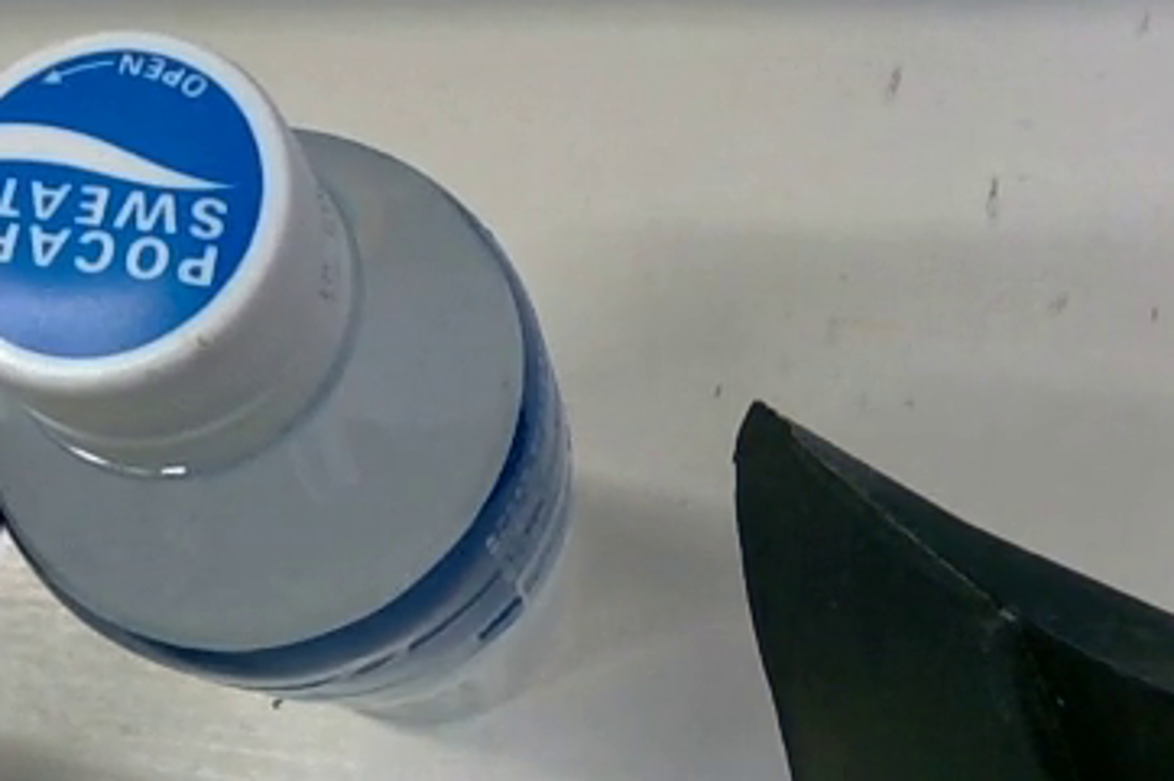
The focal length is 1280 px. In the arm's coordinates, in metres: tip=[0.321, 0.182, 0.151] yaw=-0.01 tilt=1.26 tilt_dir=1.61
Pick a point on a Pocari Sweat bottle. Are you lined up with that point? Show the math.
Pocari Sweat bottle: at (287, 422)
Spot straight below the gripper: (364, 446)
Offset right in the picture ≈ 0.002 m
Offset up in the picture ≈ -0.009 m
Picture right, in the arm's axes = (cos(yaw), sin(yaw)) = (cos(-0.01), sin(-0.01)) = (1.000, -0.010)
Picture up, in the arm's axes = (-sin(yaw), cos(yaw)) = (0.010, 1.000)
Move = offset right × picture right + offset up × picture up = 0.002 × (1.000, -0.010) + (-0.009) × (0.010, 1.000) = (0.002, -0.009) m
Target = tip + move = (0.321, 0.182) + (0.002, -0.009) = (0.323, 0.173) m
Length of the move = √(0.002² + (-0.009)²) = 0.009 m
Lined up (within 0.02 m)? 0.009 < 0.02, so yes
